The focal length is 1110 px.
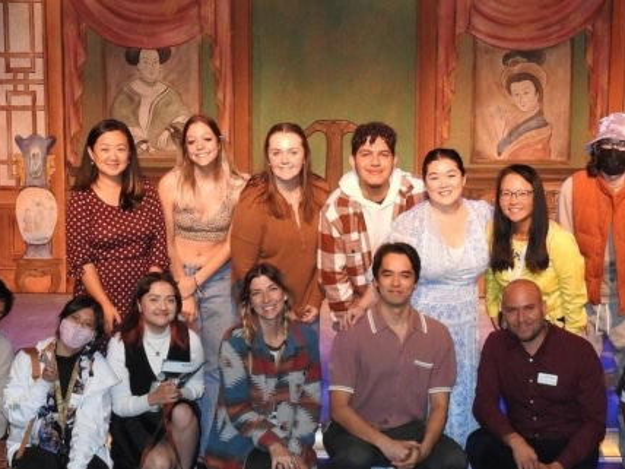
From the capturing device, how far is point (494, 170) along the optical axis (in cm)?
733

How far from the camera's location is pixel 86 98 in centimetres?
749

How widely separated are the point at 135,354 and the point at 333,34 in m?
4.23

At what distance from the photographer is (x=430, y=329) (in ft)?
12.0

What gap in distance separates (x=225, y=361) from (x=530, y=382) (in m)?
0.99

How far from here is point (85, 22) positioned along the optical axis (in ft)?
24.3

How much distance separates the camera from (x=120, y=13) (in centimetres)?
738

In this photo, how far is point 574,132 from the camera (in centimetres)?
729

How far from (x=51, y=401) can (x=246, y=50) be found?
422 cm

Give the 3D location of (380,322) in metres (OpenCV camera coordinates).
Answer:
(0.22, 0.29, 3.66)

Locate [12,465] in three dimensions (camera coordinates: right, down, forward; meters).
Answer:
(-0.97, 0.74, 3.61)

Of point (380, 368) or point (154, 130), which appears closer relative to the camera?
point (380, 368)

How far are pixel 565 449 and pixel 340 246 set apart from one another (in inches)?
39.8

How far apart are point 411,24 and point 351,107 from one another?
0.68m

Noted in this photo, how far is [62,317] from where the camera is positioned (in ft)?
11.9

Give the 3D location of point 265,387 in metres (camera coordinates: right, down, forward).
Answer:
(-0.16, 0.50, 3.65)

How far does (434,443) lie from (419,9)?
4332 millimetres

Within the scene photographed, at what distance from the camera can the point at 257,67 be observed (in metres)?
7.51

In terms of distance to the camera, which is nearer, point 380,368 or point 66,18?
point 380,368

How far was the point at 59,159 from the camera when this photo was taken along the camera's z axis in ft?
24.4

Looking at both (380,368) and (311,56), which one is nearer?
(380,368)
